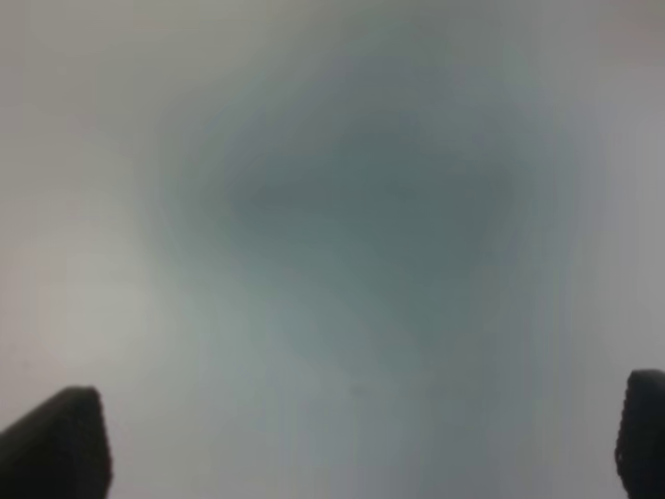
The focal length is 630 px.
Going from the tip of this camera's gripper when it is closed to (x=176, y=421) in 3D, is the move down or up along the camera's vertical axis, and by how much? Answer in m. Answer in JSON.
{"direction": "down", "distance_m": 0.049}

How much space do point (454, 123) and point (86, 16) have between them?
169 mm

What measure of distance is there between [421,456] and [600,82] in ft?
0.67

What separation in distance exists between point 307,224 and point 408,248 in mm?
51

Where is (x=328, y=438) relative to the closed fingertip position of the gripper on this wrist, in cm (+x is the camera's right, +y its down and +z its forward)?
(-0.5, 6.1, 18.7)

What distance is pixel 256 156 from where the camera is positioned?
0.942 feet

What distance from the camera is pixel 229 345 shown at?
0.29 m

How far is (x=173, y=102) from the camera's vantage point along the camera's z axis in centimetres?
27.8

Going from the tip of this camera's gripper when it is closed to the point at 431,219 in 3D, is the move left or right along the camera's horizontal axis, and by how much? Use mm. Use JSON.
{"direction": "right", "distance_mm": 44}

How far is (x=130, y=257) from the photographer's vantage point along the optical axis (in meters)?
0.28

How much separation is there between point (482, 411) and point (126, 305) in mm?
181

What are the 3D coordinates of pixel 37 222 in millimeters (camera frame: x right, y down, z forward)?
(-127, -12, 274)

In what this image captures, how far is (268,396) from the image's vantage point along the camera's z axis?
0.30 m

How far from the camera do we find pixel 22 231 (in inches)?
10.77

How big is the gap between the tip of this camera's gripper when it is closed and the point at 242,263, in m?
0.18

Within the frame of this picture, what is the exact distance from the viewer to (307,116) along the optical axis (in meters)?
0.29

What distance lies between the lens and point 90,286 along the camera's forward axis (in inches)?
11.06

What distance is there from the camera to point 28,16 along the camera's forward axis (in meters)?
0.27

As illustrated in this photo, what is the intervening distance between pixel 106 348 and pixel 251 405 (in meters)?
0.07

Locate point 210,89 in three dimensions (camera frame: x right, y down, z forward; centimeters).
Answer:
(-5.5, -7.1, 28.1)

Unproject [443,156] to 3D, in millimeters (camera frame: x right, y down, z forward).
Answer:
(52, -45, 303)
